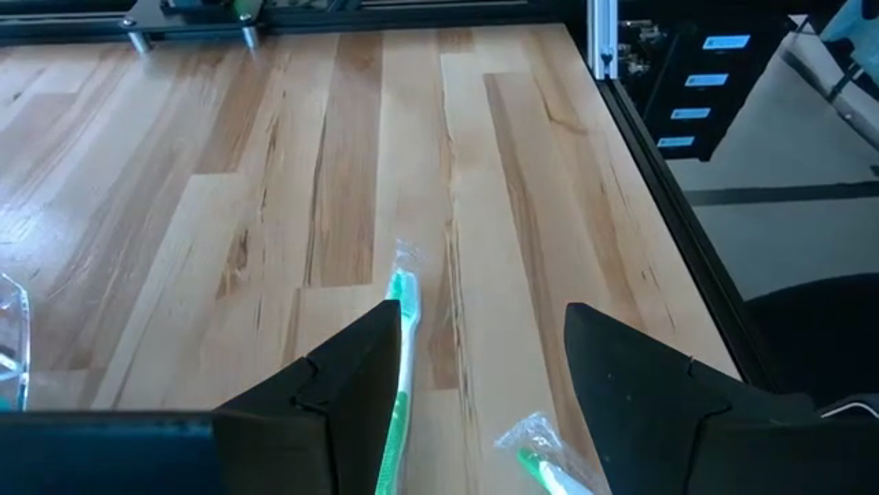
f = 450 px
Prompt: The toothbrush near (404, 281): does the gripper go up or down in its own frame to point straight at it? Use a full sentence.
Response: In gripper coordinates, pointing straight at the toothbrush near (404, 281) requires the gripper to move down.

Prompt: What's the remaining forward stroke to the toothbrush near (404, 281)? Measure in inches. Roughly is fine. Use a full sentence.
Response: Along the gripper's pointing direction, the toothbrush near (404, 281) lies ahead of the fingertips by 5 in.

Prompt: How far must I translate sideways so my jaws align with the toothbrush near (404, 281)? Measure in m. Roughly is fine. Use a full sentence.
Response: The left-right offset of the toothbrush near (404, 281) with respect to the end effector is 0.03 m left.

